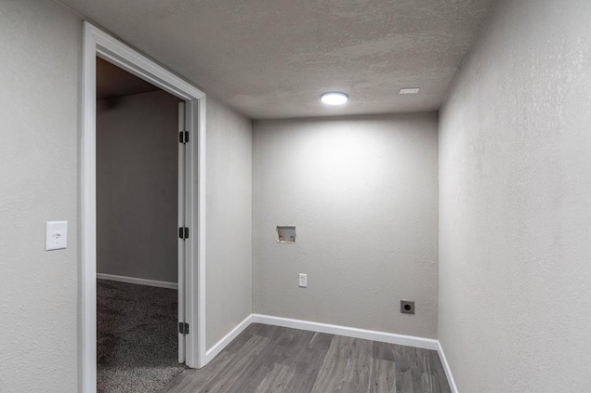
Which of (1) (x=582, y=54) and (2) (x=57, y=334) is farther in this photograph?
(2) (x=57, y=334)

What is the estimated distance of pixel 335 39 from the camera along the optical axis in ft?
5.08

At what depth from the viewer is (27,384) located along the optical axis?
1201mm

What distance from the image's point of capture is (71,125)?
4.49 feet

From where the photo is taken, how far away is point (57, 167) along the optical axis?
4.29 feet

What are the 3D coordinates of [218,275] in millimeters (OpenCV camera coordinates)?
(-636, 655, 2571)

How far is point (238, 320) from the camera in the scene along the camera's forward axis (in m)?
2.92

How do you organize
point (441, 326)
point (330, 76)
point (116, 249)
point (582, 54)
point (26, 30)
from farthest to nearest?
1. point (116, 249)
2. point (441, 326)
3. point (330, 76)
4. point (26, 30)
5. point (582, 54)

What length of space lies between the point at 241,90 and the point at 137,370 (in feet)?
7.18

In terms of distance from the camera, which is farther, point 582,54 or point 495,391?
point 495,391

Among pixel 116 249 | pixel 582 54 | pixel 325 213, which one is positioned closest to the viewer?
pixel 582 54

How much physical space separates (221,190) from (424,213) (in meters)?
1.78

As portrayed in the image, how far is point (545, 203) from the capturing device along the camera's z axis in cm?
89

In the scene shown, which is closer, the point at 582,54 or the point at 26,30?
the point at 582,54

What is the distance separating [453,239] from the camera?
2116 mm

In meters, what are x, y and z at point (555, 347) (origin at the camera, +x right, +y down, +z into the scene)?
(0.71, 0.41, 0.84)

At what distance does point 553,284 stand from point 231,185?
236 cm

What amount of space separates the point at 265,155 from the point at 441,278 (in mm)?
1963

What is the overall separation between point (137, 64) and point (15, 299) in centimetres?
126

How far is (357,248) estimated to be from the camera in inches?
115

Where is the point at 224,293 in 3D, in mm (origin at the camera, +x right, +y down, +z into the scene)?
(-611, 830, 2663)

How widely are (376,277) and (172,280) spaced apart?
8.82 feet

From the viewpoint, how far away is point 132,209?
4.23 m
